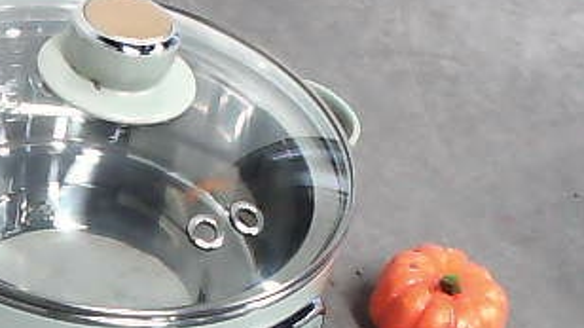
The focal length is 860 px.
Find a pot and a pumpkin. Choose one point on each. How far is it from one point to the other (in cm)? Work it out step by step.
Pot: pixel (88, 213), depth ≈ 52.8 cm
Pumpkin: pixel (437, 308), depth ≈ 50.1 cm
Gap across the image ≈ 21.5 cm
Depth gap = 52.8 - 50.1 = 2.7 cm
Straight-line distance = √(gap across the image² + depth gap²) = √(21.5² + 2.7²) = 21.7 cm
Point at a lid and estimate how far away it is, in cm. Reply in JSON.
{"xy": [80, 150], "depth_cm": 49.4}
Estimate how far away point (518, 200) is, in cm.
68.6
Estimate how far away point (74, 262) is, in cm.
51.6
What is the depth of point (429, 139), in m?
0.718
